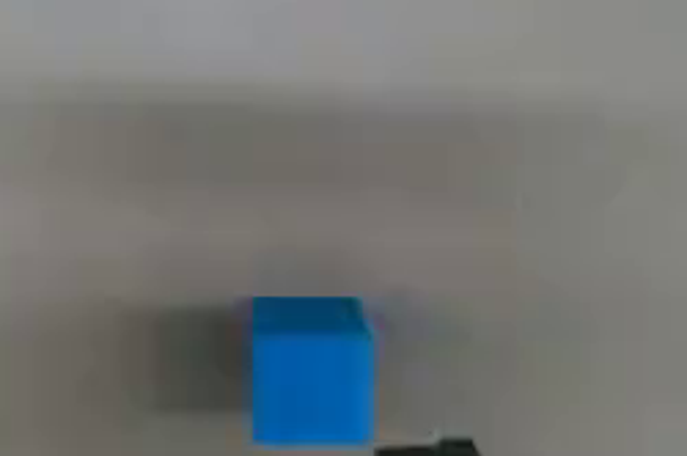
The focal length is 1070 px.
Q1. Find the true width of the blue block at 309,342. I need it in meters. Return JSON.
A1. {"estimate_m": 0.034}

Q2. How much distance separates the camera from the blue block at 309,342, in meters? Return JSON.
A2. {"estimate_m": 0.306}

